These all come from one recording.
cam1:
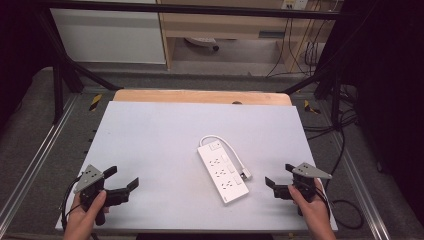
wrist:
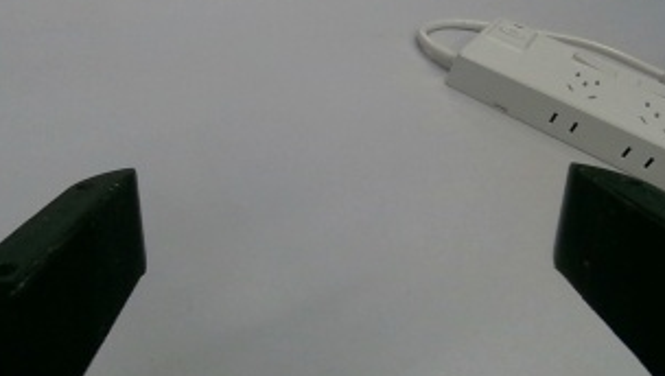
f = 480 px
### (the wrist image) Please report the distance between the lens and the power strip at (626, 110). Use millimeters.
298 millimeters

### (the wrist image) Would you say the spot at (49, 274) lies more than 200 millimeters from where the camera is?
No

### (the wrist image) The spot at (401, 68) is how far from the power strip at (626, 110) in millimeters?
139 millimeters

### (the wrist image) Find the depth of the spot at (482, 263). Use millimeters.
220 millimeters

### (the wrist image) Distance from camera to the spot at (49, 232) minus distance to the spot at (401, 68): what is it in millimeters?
-260 millimeters

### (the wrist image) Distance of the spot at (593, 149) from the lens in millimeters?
296 millimeters

